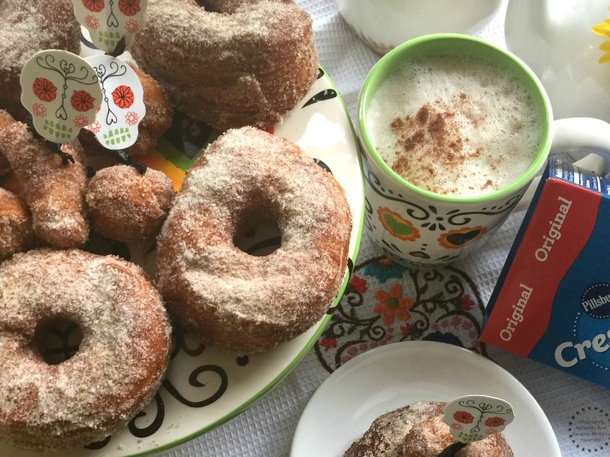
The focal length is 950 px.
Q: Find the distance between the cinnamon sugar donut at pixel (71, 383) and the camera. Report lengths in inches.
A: I'd say 17.1 in.
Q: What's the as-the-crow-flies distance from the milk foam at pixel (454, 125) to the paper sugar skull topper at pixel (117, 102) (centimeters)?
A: That's roughly 17.1 cm.
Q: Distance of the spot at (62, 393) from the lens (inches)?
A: Looks like 17.0 in.
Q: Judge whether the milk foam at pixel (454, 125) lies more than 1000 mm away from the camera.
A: no
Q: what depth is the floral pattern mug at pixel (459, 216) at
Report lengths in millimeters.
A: It's roughly 488 mm from the lens.
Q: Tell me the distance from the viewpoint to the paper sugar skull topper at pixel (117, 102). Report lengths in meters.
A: It's 0.465 m away.
